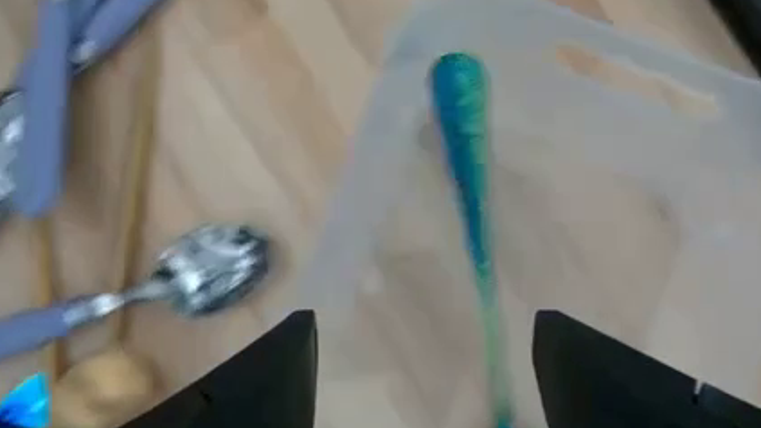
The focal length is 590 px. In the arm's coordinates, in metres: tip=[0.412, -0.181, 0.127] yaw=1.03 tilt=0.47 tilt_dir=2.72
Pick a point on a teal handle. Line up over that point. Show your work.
Teal handle: at (477, 265)
Spot straight below the gripper: (426, 311)
Gap right in the image ≈ 0.020 m
Gap up in the image ≈ 0.019 m
Image right, in the arm's axes = (cos(yaw), sin(yaw)) = (cos(1.03), sin(1.03)) = (0.515, 0.857)
Image up, in the arm's axes = (-sin(yaw), cos(yaw)) = (-0.857, 0.515)
Move = gap right × image right + gap up × image up = 0.020 × (0.515, 0.857) + 0.019 × (-0.857, 0.515) = (-0.006, 0.027) m
Target = tip + move = (0.412, -0.181) + (-0.006, 0.027) = (0.406, -0.154) m
Distance to move = √((-0.006)² + 0.027²) = 0.028 m
Lined up to begin with (within 0.02 m)? 0.028 ≥ 0.02, so no
